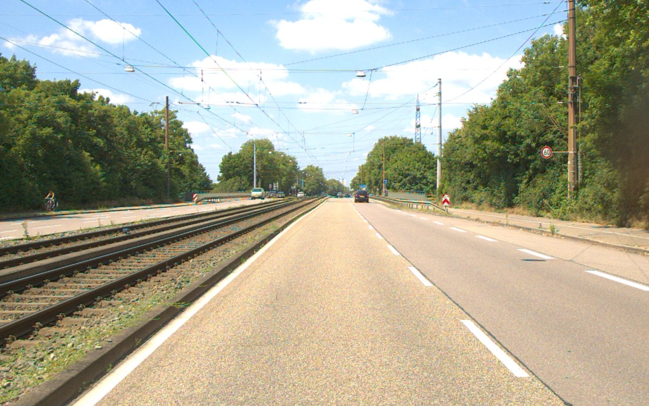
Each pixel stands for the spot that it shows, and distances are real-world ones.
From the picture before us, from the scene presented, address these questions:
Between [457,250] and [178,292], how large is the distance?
10919mm

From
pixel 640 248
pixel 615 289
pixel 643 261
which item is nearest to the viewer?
pixel 615 289

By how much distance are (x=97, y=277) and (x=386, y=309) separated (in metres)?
6.30

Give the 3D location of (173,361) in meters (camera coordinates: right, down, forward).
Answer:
(-1.36, 1.36, 6.68)

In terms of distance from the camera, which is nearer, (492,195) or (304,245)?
(304,245)

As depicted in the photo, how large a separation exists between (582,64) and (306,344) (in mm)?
35570

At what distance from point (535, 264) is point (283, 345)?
9.93 m

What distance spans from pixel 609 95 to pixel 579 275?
1842cm

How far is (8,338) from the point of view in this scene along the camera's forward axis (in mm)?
7472

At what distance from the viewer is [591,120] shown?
111 feet

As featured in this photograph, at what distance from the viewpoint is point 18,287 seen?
1115 cm

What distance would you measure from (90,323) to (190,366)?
228 centimetres

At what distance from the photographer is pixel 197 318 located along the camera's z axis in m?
8.88

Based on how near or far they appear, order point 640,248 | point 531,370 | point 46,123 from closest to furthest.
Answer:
point 531,370 < point 640,248 < point 46,123

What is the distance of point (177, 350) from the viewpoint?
7.05 m

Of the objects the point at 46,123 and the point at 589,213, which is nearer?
the point at 589,213

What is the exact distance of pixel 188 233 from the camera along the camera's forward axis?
86.0 ft

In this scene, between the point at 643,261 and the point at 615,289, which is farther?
the point at 643,261

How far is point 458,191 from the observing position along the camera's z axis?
6169 centimetres

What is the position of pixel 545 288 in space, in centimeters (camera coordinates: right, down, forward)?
(361, 133, 1189)

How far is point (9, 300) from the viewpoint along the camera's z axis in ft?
35.0

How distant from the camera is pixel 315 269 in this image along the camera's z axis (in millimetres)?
14358

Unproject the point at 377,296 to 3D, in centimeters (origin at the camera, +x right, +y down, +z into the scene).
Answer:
(77, 130, 1076)
